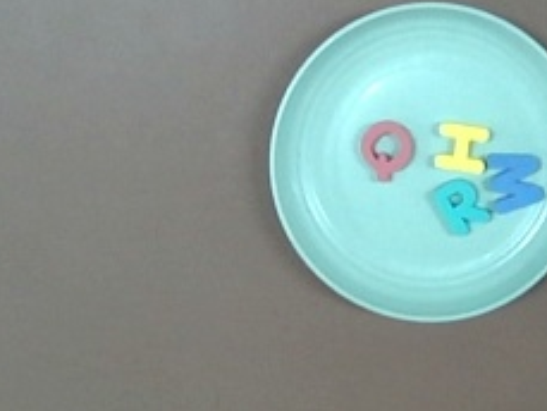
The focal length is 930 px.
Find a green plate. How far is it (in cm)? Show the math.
Location: (345, 218)
Opposite edges: (432, 3), (432, 321)
Span in the image = 321 - 3 = 318 px
Physical span ~ 20.0 cm
Depth = focal length * physical span / span in the image = 930 * 20.0 / 318 = 58.5 cm
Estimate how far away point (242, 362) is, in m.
0.621
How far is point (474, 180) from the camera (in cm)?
59.3
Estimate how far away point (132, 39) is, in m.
0.597
